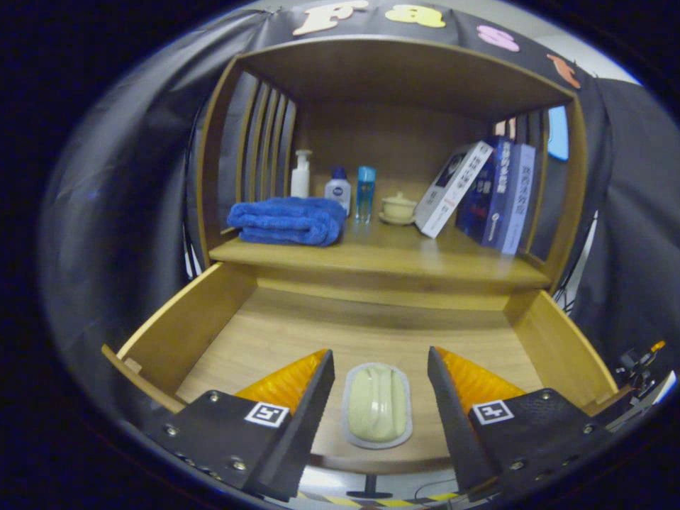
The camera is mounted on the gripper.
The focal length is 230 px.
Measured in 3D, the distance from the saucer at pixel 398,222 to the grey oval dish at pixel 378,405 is 41.1 centimeters.
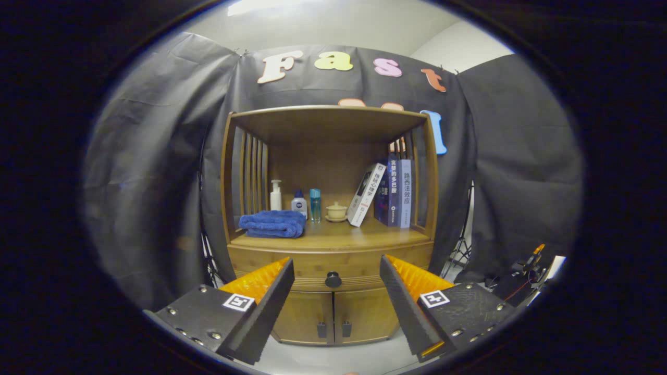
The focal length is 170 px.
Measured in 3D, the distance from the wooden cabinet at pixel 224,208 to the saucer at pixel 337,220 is 39.1 centimeters.
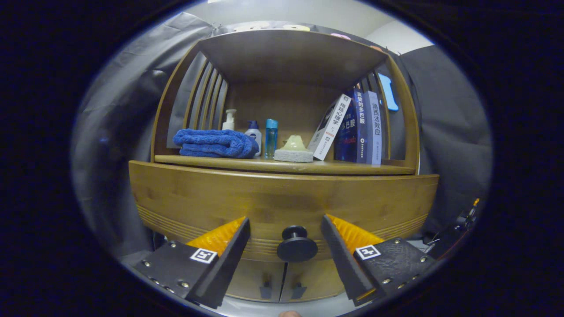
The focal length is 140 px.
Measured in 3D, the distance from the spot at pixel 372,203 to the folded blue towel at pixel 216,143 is 28.1 centimeters.
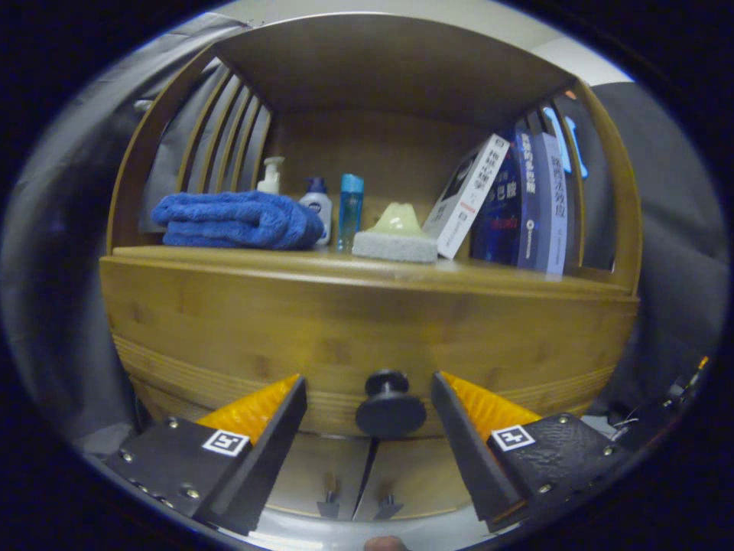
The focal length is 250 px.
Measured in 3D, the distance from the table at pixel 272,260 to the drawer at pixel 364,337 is 7.6 centimeters.
